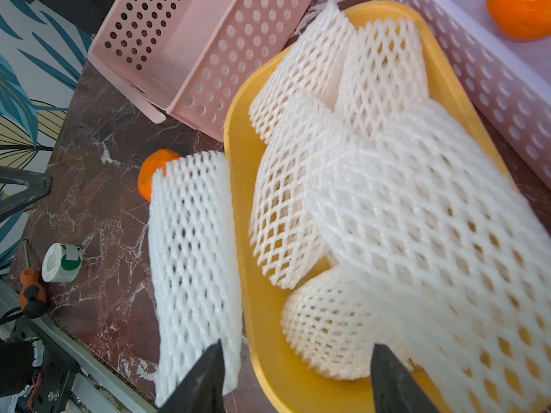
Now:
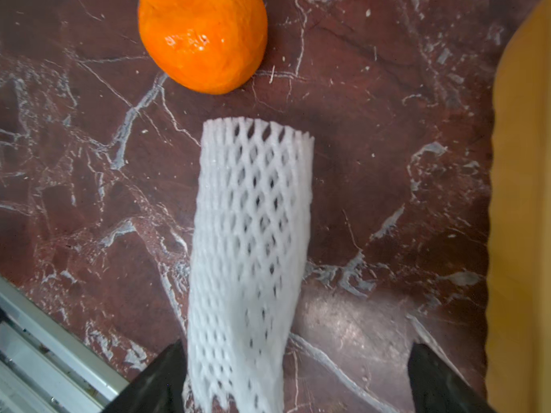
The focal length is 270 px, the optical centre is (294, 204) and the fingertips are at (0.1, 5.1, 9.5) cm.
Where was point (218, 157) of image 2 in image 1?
[163, 227]
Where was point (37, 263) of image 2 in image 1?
[98, 326]
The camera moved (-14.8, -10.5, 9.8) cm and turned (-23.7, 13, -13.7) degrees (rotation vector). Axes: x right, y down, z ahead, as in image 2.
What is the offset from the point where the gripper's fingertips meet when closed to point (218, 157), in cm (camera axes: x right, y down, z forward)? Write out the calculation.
In image 1: (163, 227)
Lens distortion: small
Without the rotation = (163, 227) rotated by (23.7, -13, 13.7) degrees = (73, 56)
Disparity in x = 73 - 218 = -145 px
Pixels from centre = 73 - 294 = -221 px
Depth = (focal length × move right - pixels from centre × move ahead) / disparity = (270 × (-14.8) - (-221) × 9.8) / (-145) = (-3996 - (-2165.8)) / (-145) = -1830.2 / (-145) = 12.6 cm
Right of the camera ≈ -3.6 cm
Down from the camera ≈ -2.0 cm
Offset = (right, down, depth) - fingertips = (-3.6, -2.0, 12.6) - (0.1, 5.1, 9.5) = (-3.7, -7.1, 3.1) cm
Is that point where the fingertips would close? no
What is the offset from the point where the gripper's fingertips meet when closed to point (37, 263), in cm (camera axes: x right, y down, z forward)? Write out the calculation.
In image 1: (98, 326)
Lens distortion: small, but non-square pixels can throw off triangulation
Depth by eye ≈ 20.6 cm
Right of the camera ≈ -19.7 cm
Down from the camera ≈ 4.3 cm
Offset = (right, down, depth) - fingertips = (-19.7, 4.3, 20.6) - (0.1, 5.1, 9.5) = (-19.8, -0.8, 11.1) cm
Is that point where the fingertips would close? no
